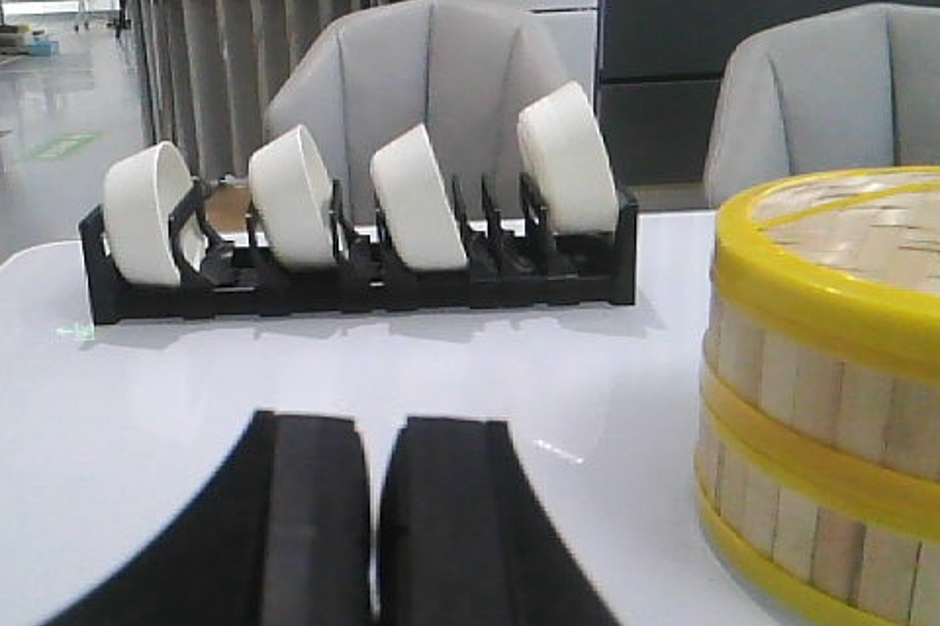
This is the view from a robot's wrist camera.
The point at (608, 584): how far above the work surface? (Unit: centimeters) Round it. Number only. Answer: 0
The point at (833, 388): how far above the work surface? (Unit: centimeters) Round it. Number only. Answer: 10
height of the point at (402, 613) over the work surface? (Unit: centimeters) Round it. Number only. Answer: 21
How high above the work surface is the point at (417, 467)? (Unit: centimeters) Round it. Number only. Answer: 21
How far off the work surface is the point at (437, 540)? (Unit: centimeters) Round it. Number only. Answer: 21
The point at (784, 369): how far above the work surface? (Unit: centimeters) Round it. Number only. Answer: 10
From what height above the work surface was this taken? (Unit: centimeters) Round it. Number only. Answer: 27
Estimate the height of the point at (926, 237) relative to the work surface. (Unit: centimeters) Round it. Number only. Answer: 15
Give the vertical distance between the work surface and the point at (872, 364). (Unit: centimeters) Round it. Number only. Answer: 12
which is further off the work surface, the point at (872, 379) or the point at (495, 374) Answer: point at (872, 379)
